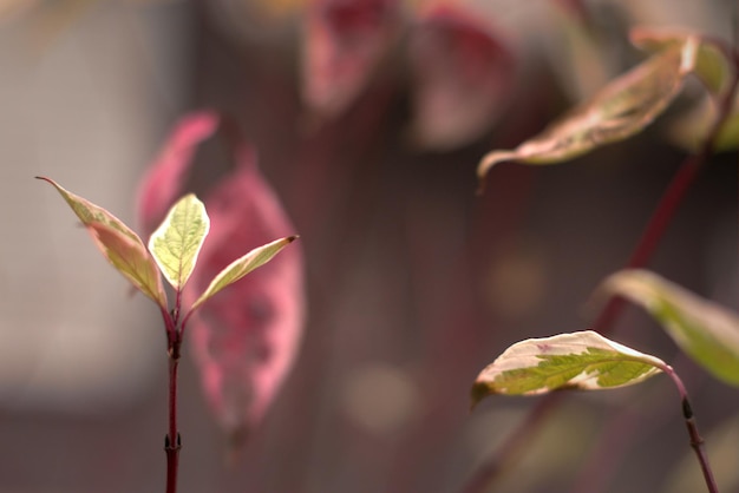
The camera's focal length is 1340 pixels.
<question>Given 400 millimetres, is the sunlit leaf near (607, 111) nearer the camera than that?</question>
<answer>Yes.</answer>
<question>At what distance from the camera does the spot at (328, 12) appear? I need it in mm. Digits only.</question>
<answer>441</answer>
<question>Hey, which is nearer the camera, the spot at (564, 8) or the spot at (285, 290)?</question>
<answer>spot at (285, 290)</answer>
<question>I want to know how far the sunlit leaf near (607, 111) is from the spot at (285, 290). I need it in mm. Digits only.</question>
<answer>104</answer>
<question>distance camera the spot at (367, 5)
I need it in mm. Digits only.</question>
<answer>447</answer>
